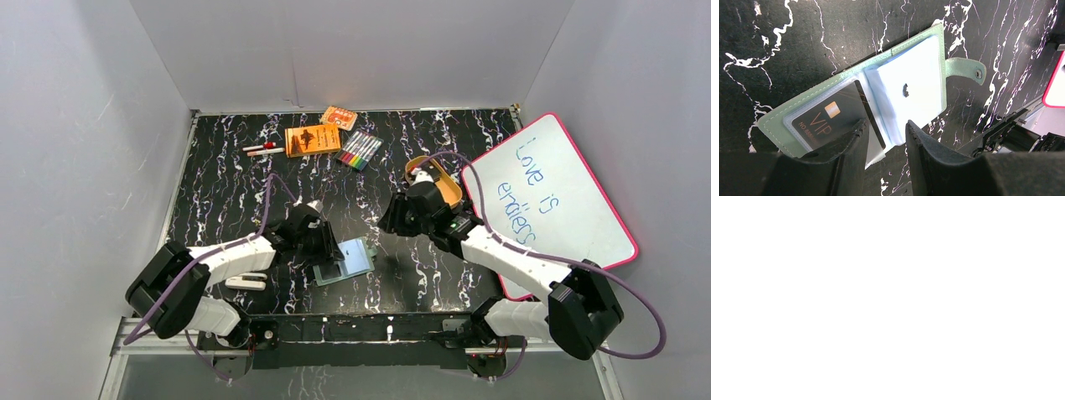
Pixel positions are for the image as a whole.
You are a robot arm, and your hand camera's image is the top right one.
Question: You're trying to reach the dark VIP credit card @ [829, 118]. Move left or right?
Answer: Left

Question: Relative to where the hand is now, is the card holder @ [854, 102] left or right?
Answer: Left

